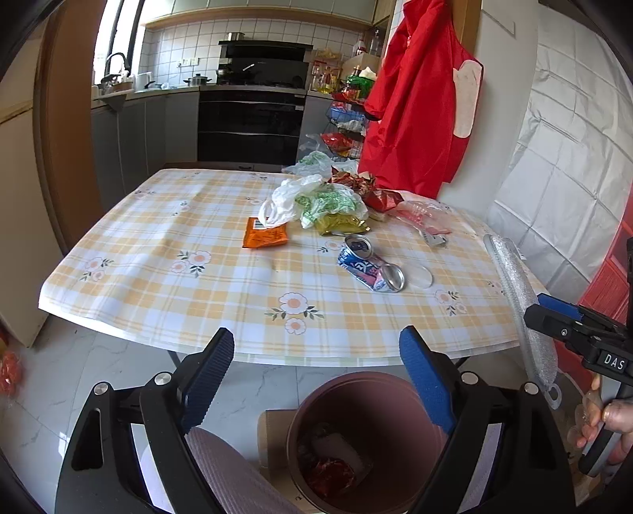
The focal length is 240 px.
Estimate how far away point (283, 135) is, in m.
1.842
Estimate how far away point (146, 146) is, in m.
1.378
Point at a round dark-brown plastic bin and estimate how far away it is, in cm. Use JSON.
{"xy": [379, 411], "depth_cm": 40.8}
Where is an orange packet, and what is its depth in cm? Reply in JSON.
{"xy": [258, 236], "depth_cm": 41.6}
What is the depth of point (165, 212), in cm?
44.9
